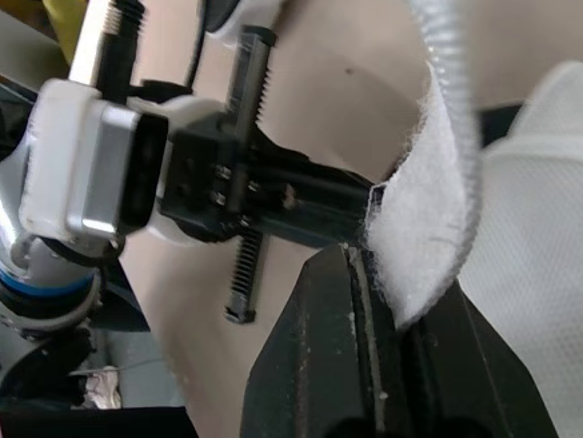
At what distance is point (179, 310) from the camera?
389 mm

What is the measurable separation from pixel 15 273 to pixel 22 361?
0.078 meters

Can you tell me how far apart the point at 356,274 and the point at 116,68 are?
126mm

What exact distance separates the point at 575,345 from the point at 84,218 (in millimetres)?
139

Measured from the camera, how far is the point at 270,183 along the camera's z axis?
7.63 inches

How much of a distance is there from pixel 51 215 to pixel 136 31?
6.4 cm

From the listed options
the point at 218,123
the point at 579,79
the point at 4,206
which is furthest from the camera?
the point at 4,206

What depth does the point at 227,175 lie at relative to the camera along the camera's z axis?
18.6 cm

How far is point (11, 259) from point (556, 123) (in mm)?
269

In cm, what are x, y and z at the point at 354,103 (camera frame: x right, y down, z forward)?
(3.2, -5.9, 26.4)

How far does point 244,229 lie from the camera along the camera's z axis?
0.200 meters

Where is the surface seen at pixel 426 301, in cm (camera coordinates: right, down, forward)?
(1.7, 1.0, 6.4)

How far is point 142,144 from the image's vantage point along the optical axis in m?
0.163

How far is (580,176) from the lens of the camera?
130 millimetres

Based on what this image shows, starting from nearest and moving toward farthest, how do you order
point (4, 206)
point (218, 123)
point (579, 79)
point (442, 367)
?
point (442, 367)
point (579, 79)
point (218, 123)
point (4, 206)

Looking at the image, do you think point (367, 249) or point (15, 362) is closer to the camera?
point (367, 249)

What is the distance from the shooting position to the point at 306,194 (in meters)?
0.192

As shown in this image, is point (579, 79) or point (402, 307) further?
point (579, 79)

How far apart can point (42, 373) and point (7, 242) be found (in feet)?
0.388

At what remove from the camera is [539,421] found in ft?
0.195

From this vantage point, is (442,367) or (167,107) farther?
(167,107)

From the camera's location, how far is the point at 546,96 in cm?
15.1

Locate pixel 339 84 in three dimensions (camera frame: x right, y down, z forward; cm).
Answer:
(2.6, -7.1, 27.5)
